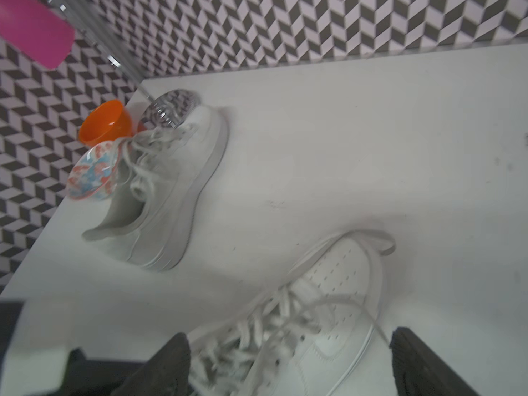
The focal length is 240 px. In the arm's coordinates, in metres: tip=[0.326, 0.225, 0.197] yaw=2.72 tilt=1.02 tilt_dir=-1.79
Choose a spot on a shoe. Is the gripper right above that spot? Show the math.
Shoe: at (304, 361)
Going straight down, the gripper lands at: (325, 350)
Offset right in the picture ≈ -0.020 m
Offset up in the picture ≈ -0.008 m
Picture right, in the arm's axes = (cos(yaw), sin(yaw)) = (cos(2.72), sin(2.72)) = (-0.912, 0.409)
Picture up, in the arm's axes = (-sin(yaw), cos(yaw)) = (-0.409, -0.912)
Move = offset right · picture right + offset up · picture up = -0.020 · (-0.912, 0.409) + (-0.008) · (-0.409, -0.912) = (0.022, -0.001) m
New position = tip + move = (0.326, 0.225) + (0.022, -0.001) = (0.348, 0.224) m
Length of the move = √(0.022² + (-0.001)²) = 0.022 m
Lined up (within 0.02 m)? 0.022 ≥ 0.02, so no
